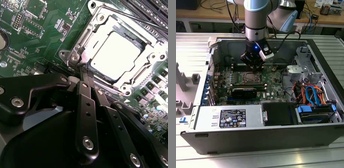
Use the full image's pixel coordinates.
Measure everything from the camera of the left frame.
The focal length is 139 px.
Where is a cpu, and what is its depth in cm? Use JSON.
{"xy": [114, 55], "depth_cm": 14.4}
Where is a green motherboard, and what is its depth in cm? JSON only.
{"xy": [49, 21], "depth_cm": 13.6}
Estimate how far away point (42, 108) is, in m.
0.108
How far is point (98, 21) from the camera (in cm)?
13.0
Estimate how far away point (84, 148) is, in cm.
6.2
